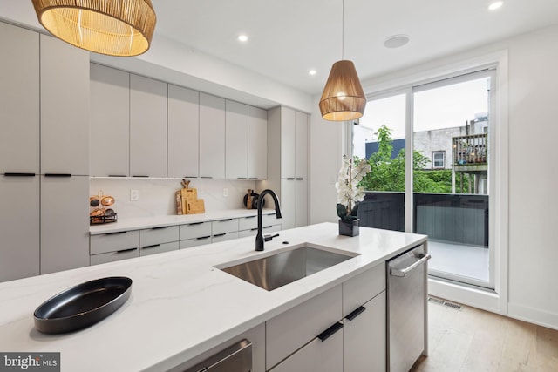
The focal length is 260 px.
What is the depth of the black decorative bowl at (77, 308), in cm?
79.9
